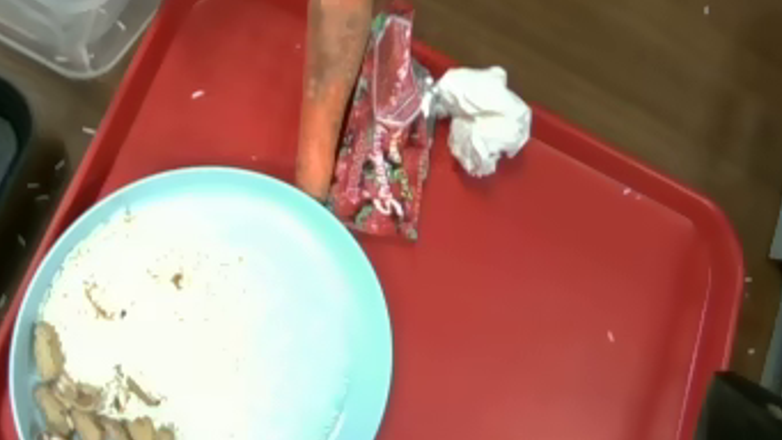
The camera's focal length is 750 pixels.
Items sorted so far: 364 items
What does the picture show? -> A red tray holds a light blue plate with brown food pieces, a carrot, a red wrapper and a crumpled white tissue.
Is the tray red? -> Yes, it's red.
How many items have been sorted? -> 364 items
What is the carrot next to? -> The carrot is next to a shiny red wrapper.
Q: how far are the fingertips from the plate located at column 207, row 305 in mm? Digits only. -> 291
